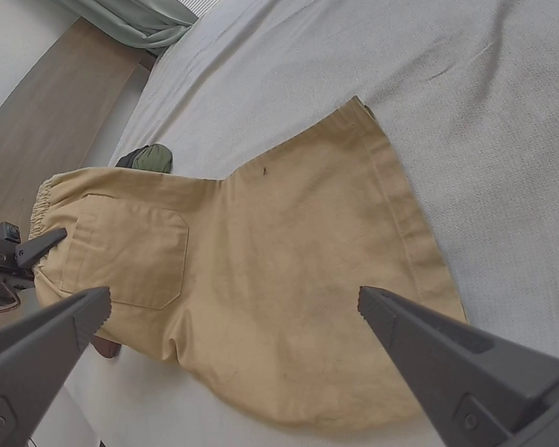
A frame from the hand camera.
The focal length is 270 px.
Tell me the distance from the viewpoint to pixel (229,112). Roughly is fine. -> Approximately 0.43 metres.
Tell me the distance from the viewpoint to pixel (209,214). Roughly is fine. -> Approximately 0.34 metres.
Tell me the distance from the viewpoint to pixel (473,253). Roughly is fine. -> Approximately 0.16 metres.
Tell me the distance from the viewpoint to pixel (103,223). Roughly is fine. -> Approximately 0.26 metres.
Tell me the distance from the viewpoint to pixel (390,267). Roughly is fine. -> Approximately 0.20 metres.
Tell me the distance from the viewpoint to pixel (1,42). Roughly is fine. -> Approximately 0.57 metres.
